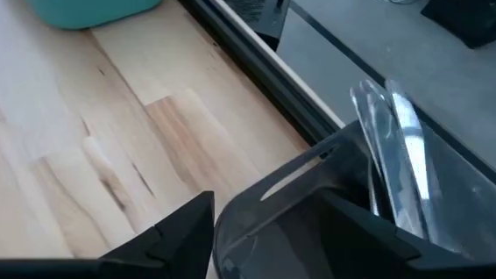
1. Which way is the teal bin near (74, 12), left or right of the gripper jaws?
Left
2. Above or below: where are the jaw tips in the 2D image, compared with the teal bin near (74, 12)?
Below
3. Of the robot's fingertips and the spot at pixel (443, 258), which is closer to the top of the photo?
The robot's fingertips
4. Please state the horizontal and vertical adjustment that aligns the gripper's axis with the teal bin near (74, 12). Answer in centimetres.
Left: 15.0cm / up: 8.3cm
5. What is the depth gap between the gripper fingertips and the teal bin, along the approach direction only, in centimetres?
16.4cm
